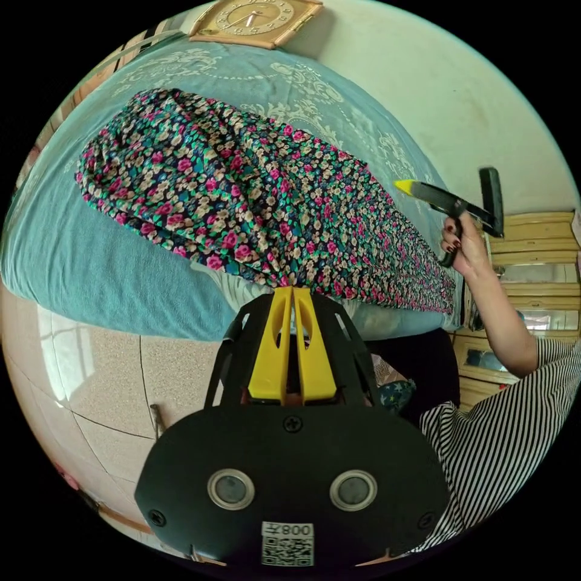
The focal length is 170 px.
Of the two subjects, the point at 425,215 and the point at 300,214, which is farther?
the point at 425,215

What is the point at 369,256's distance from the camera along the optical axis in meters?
0.312

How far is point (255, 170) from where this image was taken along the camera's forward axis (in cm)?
19.6

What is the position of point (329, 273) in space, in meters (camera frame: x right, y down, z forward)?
(0.057, -0.034, 0.256)

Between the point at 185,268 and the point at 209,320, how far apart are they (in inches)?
2.94

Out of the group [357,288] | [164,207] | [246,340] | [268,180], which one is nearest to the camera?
[246,340]

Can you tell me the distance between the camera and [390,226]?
0.360 meters

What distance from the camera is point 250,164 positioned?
0.192 meters

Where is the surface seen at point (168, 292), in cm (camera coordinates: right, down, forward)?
(-15.8, -0.5, 18.3)

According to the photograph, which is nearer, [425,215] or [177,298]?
[177,298]

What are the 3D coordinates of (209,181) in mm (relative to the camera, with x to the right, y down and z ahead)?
(-101, -139, 165)

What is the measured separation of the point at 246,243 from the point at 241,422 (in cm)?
18.2

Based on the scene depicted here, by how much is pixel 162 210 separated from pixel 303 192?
0.199m

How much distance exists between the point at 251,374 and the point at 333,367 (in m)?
0.037

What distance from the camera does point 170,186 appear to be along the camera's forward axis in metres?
0.142

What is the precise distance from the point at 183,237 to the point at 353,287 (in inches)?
10.23

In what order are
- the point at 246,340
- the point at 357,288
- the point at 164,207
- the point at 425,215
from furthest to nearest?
the point at 425,215 > the point at 357,288 > the point at 164,207 > the point at 246,340

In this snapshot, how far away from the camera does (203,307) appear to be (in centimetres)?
20.2

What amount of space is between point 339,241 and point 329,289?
3.33 inches

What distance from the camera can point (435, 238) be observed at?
1.837 ft

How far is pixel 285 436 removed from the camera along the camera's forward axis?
0.142 ft

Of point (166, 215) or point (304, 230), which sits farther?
point (304, 230)

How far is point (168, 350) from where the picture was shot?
73.7 centimetres
